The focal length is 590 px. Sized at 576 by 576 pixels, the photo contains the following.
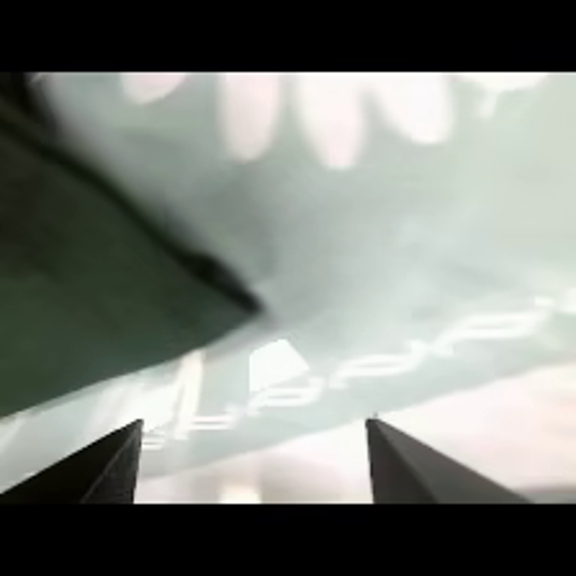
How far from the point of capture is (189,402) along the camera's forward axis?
0.772 ft

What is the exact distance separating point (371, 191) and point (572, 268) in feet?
0.196

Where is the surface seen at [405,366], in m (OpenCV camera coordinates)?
(0.052, 0.016, 0.198)

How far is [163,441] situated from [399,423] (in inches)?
4.00

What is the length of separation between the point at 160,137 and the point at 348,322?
8.2 centimetres

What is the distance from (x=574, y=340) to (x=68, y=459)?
0.150m

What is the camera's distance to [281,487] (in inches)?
9.96

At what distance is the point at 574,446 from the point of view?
0.659 feet

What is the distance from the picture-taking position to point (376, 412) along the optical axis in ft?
0.702

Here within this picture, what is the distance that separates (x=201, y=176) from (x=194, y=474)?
0.477 feet

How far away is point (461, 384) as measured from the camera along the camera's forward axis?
197 millimetres

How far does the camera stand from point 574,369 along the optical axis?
0.601 feet

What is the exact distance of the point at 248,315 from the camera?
0.654ft

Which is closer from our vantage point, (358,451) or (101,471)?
(101,471)

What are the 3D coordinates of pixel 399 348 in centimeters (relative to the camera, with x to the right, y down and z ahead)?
(5.0, 0.9, 19.5)

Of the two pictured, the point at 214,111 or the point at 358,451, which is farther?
the point at 358,451

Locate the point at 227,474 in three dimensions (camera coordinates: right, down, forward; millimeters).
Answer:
(-10, 68, 258)

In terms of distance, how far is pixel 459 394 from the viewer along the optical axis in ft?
0.655

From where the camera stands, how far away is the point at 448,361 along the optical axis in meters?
0.193

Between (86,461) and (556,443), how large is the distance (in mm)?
155
